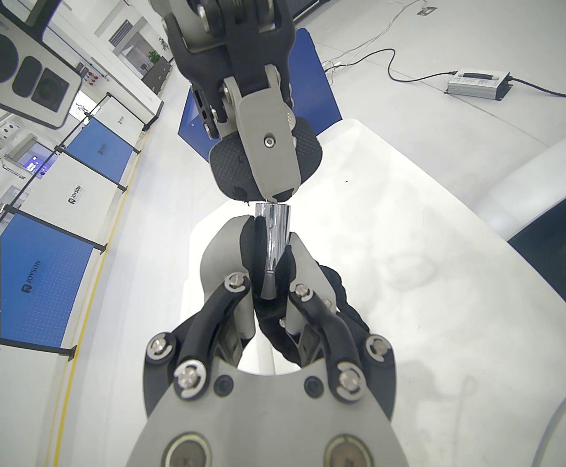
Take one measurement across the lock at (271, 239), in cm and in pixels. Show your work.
True span ≈ 5.0 cm
Edges: (270, 299), (272, 203)
Span in pixels = √((272 − 270)² + (299 − 203)²) = 96 px
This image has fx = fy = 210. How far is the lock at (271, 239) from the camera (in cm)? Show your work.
Distance = focal length × true span ÷ span in pixels = 210 × 5.0 ÷ 96 = 10.9 cm
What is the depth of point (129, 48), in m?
5.514
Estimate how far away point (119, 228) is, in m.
3.124
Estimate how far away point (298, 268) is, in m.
0.099
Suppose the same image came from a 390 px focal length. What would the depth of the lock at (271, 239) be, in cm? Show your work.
Distance = focal length × true span ÷ span in pixels = 390 × 5.0 ÷ 96 = 20.3 cm
